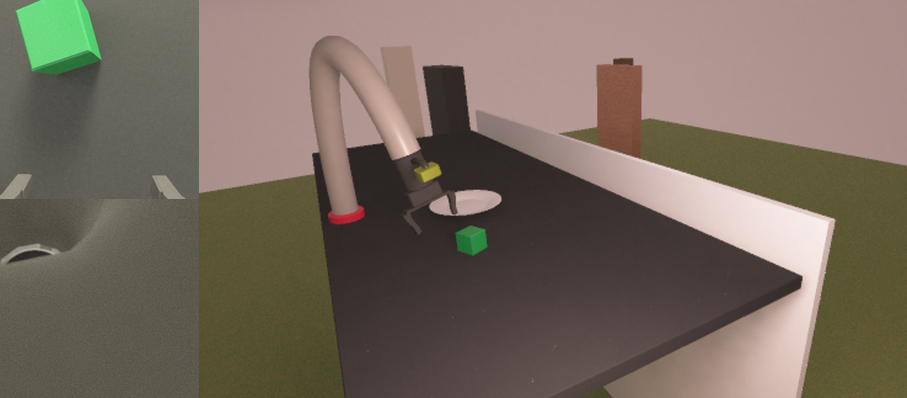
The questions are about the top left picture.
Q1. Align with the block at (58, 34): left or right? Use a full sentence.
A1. Relative to the gripper, the block at (58, 34) is on the left.

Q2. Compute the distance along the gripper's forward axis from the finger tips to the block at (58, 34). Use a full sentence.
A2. Looking down the gripper's axis, the fingertips are behind the block at (58, 34) by 0.014m.

